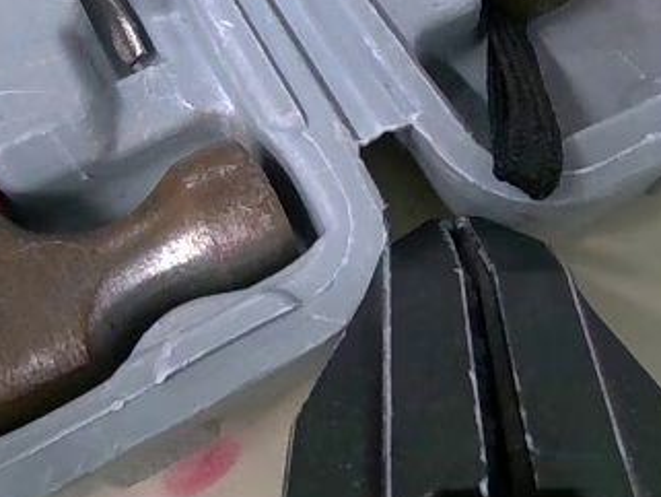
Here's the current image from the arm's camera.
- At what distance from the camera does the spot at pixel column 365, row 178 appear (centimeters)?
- Roughly 9.4 cm.
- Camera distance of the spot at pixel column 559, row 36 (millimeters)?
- Roughly 117 mm.
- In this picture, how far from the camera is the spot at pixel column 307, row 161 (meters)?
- Roughly 0.095 m.
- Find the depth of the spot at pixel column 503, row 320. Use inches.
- Roughly 3.0 in.
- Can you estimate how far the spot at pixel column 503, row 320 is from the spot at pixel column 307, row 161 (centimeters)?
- Roughly 3.1 cm.
